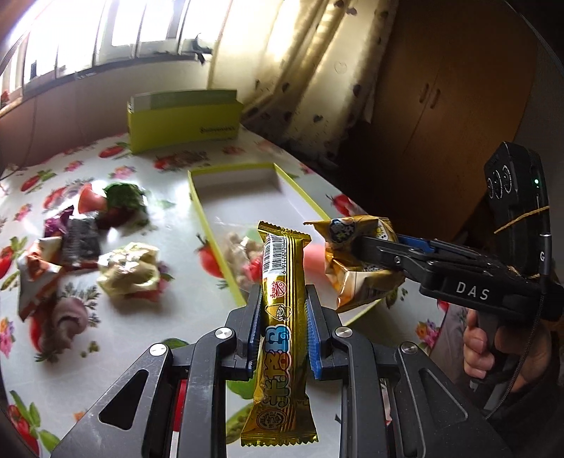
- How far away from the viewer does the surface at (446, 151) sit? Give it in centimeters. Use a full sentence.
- The range from the camera to the surface at (446, 151) is 63.7 centimeters.
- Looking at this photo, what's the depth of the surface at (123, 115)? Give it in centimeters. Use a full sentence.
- From the viewpoint of this photo, the surface at (123, 115) is 45.9 centimeters away.
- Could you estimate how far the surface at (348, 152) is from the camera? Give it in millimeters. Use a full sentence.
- Seen from the camera, the surface at (348, 152) lies at a depth of 1007 millimeters.
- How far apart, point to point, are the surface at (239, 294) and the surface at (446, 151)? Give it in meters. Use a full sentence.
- The straight-line distance between the surface at (239, 294) and the surface at (446, 151) is 0.931 meters.
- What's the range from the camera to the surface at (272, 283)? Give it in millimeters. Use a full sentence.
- The distance between the lens and the surface at (272, 283) is 110 millimeters.
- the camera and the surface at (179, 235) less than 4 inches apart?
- No.
